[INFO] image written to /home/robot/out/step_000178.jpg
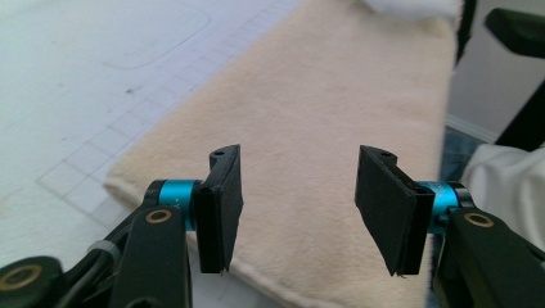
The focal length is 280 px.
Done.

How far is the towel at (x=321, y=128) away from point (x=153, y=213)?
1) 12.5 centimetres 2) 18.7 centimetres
2)
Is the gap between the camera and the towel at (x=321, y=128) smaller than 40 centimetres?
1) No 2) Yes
2)
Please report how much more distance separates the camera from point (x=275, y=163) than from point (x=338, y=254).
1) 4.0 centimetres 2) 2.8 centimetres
1)
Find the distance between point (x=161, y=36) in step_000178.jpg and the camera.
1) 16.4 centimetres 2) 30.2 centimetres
2)
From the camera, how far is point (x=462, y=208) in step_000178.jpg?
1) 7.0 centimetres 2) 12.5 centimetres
1)
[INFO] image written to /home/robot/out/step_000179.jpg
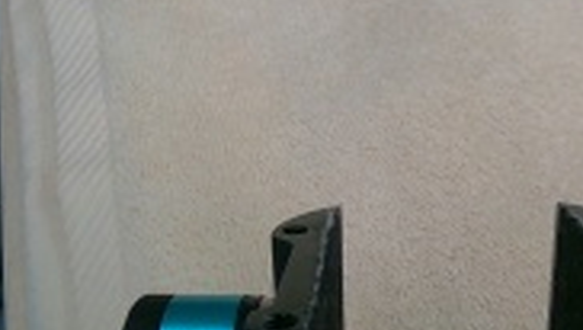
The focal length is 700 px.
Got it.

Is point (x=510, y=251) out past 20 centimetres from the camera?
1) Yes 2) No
2)
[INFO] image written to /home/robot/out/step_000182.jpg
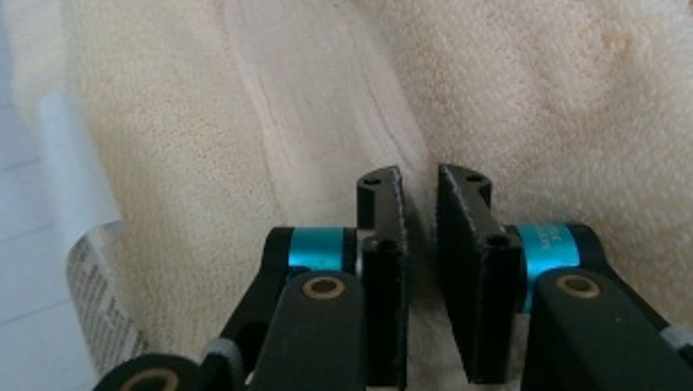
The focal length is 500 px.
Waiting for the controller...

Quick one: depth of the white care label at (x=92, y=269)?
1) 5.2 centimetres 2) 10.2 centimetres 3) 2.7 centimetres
2)
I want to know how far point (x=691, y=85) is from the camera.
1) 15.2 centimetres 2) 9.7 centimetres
2)
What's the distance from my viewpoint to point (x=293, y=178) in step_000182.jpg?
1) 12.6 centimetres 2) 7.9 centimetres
1)
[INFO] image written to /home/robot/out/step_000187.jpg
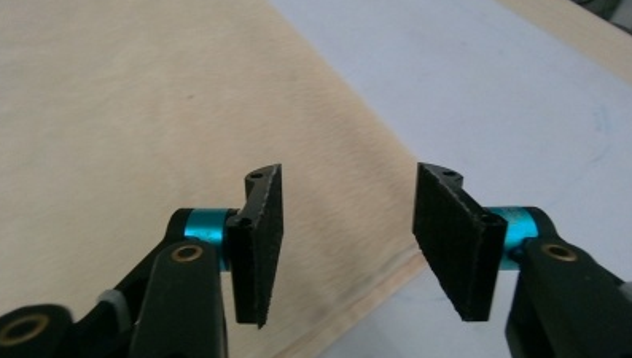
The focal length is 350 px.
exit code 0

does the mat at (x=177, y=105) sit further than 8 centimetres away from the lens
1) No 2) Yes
2)
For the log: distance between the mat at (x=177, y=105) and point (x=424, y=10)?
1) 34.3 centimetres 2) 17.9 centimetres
2)
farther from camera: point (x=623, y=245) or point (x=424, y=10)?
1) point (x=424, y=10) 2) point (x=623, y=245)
1)
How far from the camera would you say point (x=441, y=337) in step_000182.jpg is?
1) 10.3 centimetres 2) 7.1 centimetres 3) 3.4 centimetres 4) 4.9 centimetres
1)
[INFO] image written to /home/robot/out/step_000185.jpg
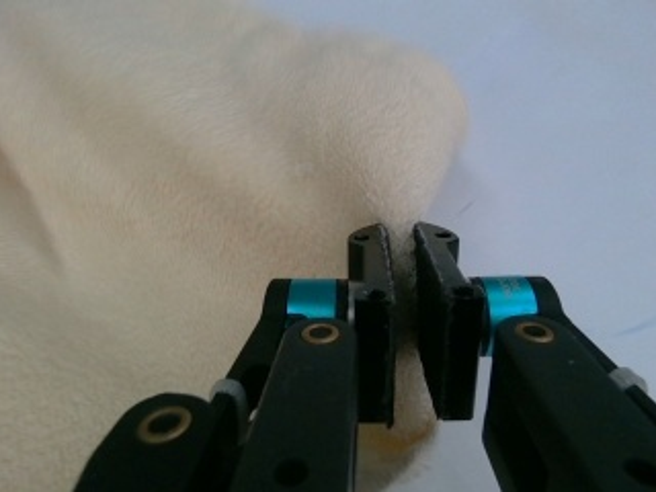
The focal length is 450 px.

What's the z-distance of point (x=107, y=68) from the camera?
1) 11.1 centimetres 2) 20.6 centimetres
2)
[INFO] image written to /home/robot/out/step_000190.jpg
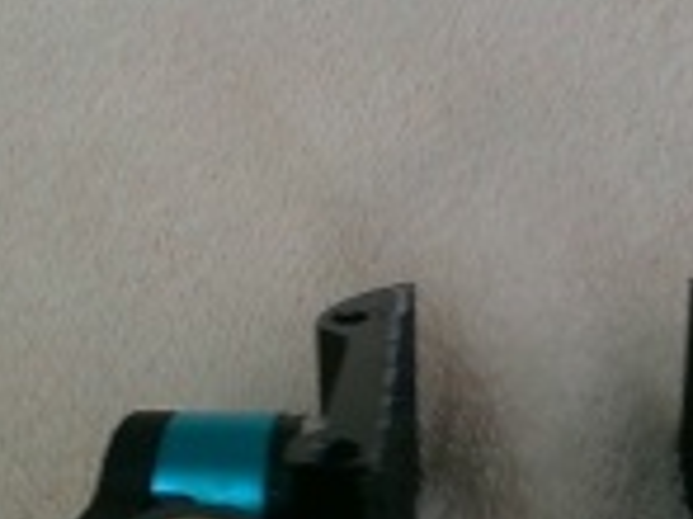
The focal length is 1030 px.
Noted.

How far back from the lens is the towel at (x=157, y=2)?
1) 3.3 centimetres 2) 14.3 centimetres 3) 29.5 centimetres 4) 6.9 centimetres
2)
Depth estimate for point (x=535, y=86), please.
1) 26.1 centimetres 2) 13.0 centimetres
2)
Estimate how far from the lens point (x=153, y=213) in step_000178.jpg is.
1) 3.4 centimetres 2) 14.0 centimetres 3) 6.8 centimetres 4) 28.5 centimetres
3)
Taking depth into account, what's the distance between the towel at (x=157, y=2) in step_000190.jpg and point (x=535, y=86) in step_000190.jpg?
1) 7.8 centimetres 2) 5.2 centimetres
2)
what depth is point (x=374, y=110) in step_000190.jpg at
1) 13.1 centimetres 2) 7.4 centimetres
1)
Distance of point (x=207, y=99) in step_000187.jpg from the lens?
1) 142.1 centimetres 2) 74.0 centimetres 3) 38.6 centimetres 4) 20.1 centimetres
4)
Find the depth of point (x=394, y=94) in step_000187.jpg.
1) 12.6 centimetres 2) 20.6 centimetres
2)
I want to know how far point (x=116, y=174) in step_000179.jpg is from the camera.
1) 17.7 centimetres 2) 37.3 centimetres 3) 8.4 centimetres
1)
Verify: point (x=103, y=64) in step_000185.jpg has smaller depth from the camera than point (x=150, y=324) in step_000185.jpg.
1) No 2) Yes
1)
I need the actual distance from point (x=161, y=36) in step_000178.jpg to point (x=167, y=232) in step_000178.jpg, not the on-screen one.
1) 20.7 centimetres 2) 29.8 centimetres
2)
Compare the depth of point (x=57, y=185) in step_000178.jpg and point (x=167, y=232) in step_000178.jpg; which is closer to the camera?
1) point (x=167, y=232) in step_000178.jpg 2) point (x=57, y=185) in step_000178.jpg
1)
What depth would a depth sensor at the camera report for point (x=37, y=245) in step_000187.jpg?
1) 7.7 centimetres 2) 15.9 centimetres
2)
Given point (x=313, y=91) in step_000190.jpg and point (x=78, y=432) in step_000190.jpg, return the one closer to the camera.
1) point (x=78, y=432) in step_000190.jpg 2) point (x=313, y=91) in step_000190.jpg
1)
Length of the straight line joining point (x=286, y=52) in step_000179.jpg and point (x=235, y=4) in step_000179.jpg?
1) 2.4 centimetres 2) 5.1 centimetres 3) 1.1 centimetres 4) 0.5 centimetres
1)
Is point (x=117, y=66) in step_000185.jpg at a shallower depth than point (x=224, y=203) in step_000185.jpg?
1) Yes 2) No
2)
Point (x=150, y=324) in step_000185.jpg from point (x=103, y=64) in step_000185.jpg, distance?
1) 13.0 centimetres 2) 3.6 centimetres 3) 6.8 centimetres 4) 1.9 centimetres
1)
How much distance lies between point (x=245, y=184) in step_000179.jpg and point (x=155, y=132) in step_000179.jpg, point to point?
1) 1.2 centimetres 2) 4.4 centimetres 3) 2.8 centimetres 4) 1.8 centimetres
3)
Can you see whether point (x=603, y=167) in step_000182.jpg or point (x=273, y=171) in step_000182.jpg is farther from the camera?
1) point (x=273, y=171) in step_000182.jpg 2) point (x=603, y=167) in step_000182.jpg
1)
